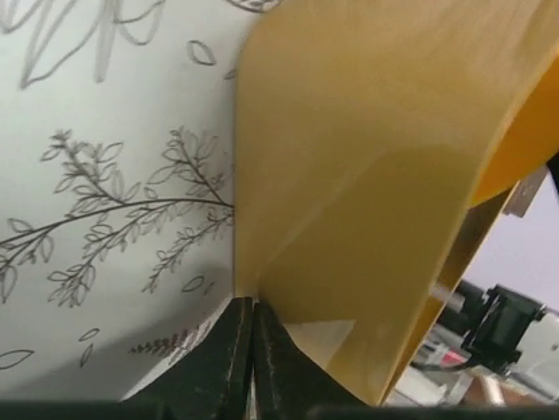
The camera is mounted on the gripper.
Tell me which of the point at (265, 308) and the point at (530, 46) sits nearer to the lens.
the point at (530, 46)
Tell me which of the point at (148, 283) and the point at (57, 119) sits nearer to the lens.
the point at (57, 119)
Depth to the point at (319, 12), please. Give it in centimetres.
10.4 centimeters
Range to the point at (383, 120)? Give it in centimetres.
9.4 centimeters
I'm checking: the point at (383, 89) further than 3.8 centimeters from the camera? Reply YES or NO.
YES
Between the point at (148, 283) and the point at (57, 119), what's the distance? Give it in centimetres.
4.9 centimeters
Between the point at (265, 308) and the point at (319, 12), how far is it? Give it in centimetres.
6.9 centimeters
